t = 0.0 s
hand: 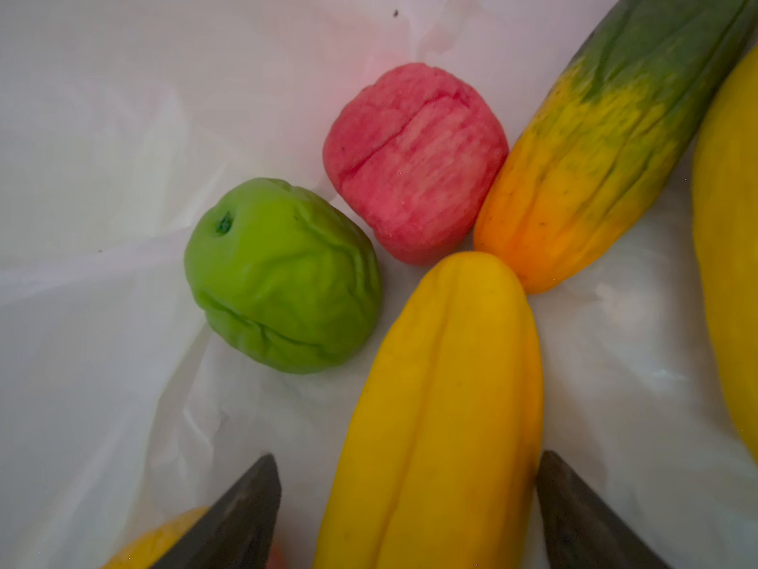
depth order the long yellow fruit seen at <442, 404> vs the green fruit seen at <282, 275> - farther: the green fruit
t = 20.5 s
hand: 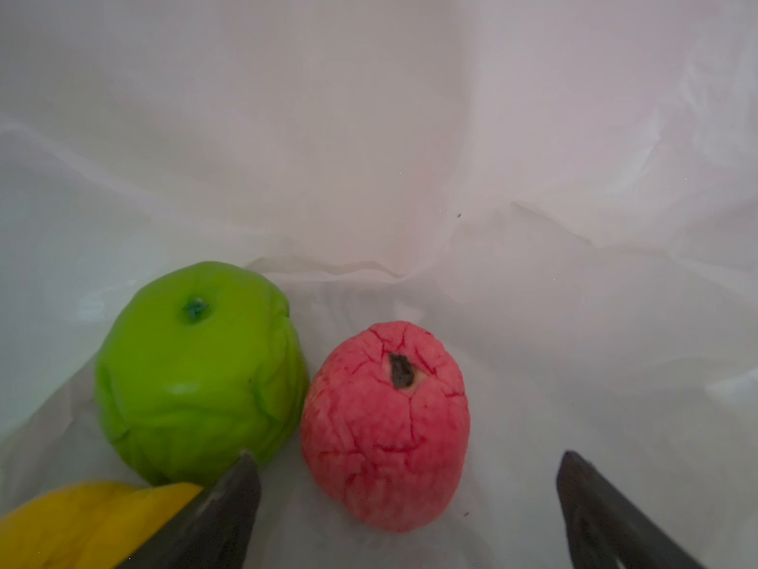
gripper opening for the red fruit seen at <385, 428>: 0.060 metres
